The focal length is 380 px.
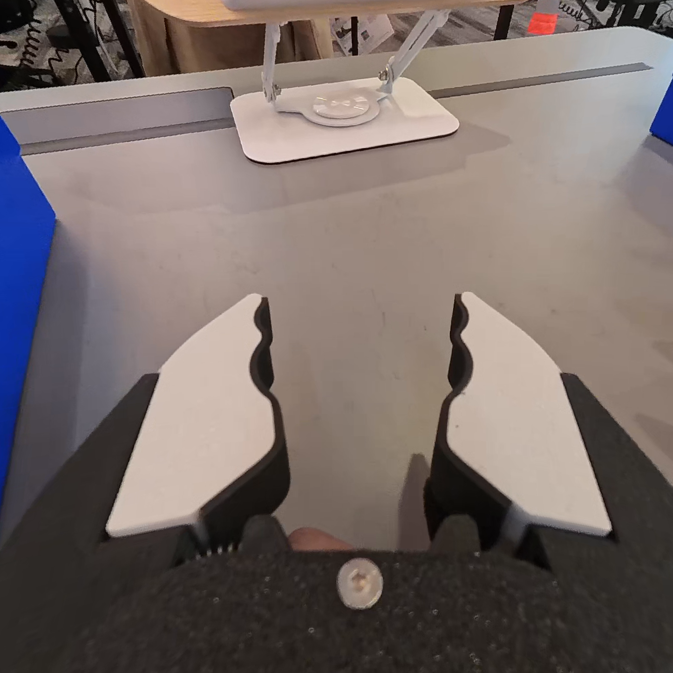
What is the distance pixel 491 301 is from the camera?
234 millimetres

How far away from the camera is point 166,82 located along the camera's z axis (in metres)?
0.483

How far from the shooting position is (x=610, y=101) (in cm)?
40.7

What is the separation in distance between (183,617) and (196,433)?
34 millimetres

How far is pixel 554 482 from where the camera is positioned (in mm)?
64

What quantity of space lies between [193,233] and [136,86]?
331 mm

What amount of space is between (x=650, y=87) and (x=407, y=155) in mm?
364

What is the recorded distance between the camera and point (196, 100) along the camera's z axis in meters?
0.443

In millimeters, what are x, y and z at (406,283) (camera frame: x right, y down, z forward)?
(49, -37, 248)

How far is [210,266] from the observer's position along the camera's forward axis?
26.9 centimetres

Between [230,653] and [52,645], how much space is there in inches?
0.94

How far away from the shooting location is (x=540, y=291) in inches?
9.32

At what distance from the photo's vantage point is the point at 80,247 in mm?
288

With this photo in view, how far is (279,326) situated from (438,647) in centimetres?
19.8

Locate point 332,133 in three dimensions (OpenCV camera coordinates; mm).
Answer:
(-2, -209, 375)

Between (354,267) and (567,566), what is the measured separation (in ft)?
0.734

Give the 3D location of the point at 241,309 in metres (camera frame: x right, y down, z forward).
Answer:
(-0.028, -0.009, 0.116)

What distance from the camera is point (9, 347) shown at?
0.210 m
